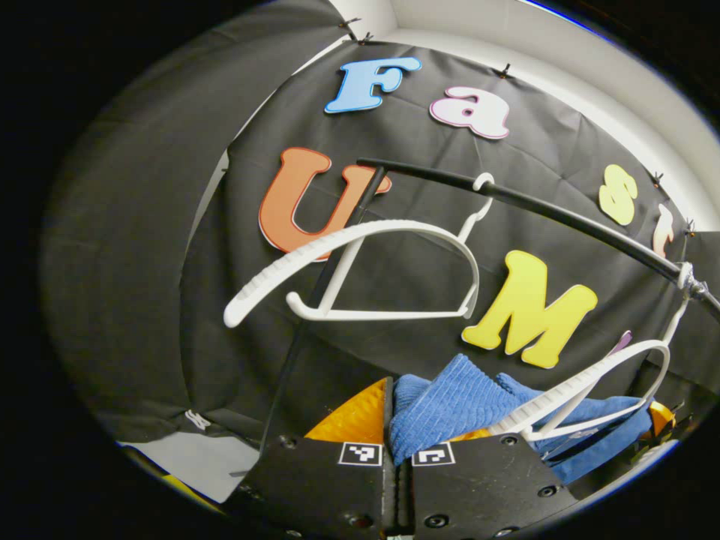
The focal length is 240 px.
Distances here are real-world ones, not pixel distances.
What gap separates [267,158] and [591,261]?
921 mm

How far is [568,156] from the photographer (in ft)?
1.35

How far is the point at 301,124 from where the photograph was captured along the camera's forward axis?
0.53 metres

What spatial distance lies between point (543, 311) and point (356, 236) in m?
0.55

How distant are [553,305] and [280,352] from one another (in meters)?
0.71

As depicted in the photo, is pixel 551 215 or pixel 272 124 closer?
pixel 551 215

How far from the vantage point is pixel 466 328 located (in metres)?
0.48

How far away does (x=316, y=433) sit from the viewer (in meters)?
0.08

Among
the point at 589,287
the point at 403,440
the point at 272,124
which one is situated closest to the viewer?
the point at 403,440

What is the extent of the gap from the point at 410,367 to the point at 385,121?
70.1cm

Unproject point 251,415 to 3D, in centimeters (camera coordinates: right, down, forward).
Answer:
(-44.7, 61.3, 68.7)

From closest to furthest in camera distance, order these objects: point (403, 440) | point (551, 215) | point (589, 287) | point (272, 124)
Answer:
point (403, 440), point (551, 215), point (589, 287), point (272, 124)

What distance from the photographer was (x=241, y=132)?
0.53m

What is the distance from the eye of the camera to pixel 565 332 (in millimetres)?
421

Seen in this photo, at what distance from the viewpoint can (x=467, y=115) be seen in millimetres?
474

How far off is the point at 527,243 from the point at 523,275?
9.3 centimetres

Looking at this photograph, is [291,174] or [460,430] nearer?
[460,430]

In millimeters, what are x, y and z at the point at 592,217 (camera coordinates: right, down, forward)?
(617, -174, 402)

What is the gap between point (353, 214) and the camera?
0.32m

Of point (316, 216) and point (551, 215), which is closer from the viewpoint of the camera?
point (551, 215)

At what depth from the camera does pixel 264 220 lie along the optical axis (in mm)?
560

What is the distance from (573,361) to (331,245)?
746 millimetres

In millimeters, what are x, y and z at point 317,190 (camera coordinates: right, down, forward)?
(-109, -217, 550)
